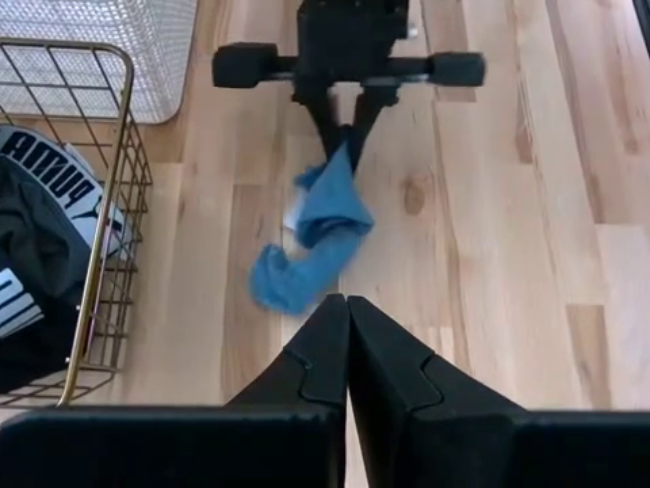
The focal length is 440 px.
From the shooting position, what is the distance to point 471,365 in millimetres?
337

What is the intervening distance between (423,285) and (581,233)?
0.149 metres

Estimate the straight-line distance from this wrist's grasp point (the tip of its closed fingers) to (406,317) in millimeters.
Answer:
246

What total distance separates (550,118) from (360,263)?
0.773ft

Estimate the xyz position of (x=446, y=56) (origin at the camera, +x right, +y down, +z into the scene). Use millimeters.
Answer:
(80, -124, 293)

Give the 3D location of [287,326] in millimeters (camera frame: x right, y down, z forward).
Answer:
(-29, 63, 337)

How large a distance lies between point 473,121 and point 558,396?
245 millimetres

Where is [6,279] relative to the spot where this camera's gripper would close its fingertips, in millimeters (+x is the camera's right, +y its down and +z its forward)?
(-182, 0, 123)

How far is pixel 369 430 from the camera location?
0.271 feet

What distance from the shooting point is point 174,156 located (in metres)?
0.379

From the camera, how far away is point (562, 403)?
0.332 meters

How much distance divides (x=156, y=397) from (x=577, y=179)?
0.397m

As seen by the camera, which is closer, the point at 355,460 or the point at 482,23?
the point at 355,460

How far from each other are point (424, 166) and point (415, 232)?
65 mm

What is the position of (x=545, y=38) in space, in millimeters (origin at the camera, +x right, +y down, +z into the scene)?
(224, -210, 455)

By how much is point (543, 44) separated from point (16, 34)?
0.462m

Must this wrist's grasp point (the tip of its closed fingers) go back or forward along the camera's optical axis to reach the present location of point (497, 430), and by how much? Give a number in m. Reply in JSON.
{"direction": "back", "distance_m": 0.071}

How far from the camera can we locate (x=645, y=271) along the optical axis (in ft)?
1.223

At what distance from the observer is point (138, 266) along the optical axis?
343mm

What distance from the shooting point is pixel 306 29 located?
289mm

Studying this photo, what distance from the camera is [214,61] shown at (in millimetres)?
306

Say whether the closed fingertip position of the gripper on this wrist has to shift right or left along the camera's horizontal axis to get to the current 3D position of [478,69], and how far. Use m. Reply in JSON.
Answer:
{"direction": "right", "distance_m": 0.096}

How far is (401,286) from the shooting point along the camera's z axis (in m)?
0.354
